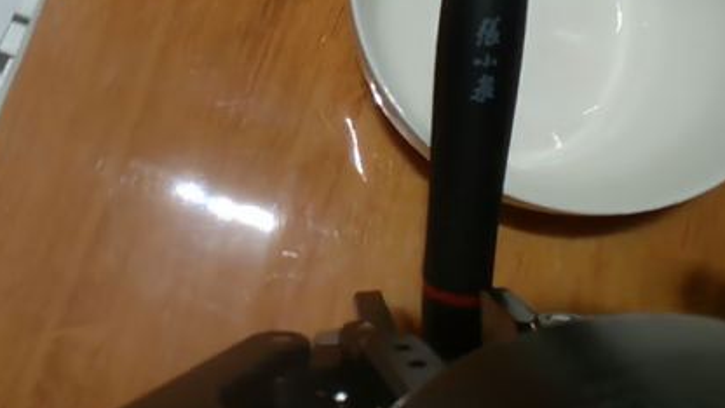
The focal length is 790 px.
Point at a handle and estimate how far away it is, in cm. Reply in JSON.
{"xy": [483, 20], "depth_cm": 22.8}
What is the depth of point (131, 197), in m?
0.373
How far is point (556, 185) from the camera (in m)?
0.338
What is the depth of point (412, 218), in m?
0.369
